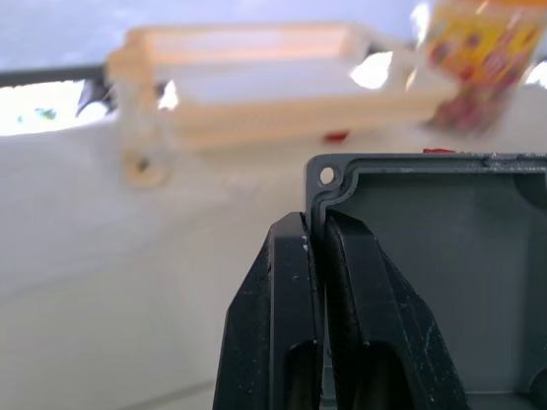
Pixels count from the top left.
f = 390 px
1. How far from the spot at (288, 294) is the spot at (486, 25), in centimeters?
52.3 cm
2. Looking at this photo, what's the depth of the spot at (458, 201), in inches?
4.1 in
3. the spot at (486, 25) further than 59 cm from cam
no
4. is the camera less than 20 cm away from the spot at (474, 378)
yes
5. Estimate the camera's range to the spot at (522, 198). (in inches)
4.1 in
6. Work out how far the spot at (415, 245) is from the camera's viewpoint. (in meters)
0.105 m
